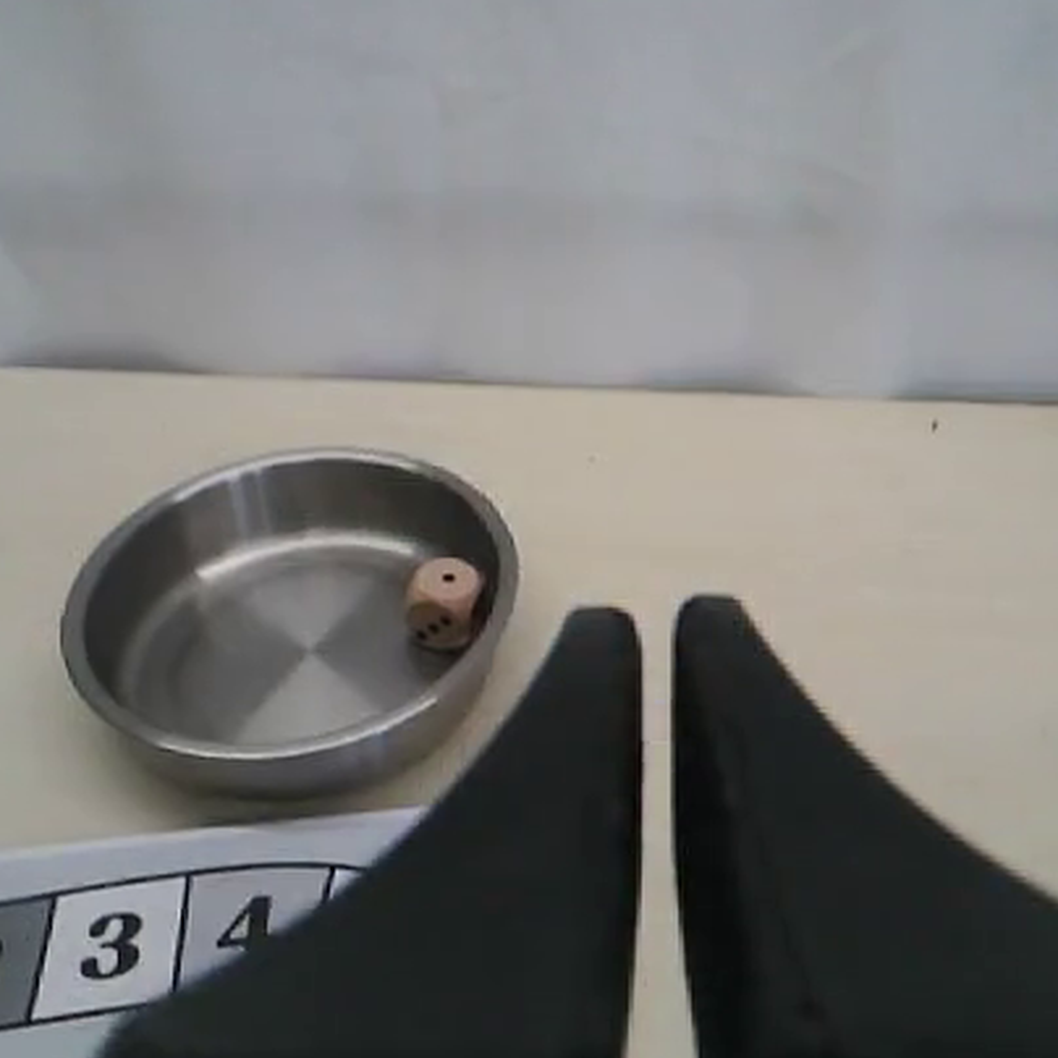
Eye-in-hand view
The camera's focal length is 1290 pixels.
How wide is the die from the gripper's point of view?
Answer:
Around 2.9 centimetres, I'd say.
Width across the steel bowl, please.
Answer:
17.0 centimetres
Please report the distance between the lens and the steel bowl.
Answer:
Depth: 56.5 centimetres.
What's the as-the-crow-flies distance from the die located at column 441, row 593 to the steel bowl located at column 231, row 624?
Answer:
Best guess: 9.8 centimetres.
